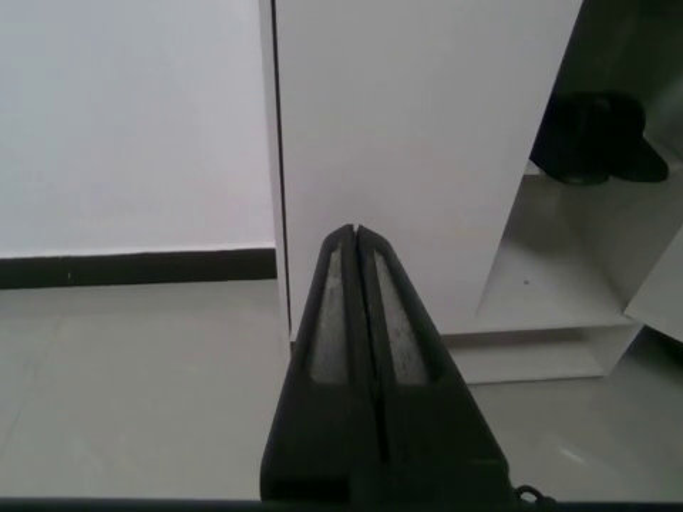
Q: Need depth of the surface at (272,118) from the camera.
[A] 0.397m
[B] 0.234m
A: [A] 0.397m
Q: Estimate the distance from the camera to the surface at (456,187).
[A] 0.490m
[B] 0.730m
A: [A] 0.490m
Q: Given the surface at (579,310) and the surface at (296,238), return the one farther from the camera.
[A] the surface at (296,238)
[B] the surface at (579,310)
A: [B] the surface at (579,310)
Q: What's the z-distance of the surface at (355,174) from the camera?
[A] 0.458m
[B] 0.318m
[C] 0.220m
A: [A] 0.458m
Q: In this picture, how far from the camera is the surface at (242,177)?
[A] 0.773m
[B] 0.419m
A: [A] 0.773m
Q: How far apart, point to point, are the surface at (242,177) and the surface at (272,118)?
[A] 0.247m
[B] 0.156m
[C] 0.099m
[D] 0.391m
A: [D] 0.391m
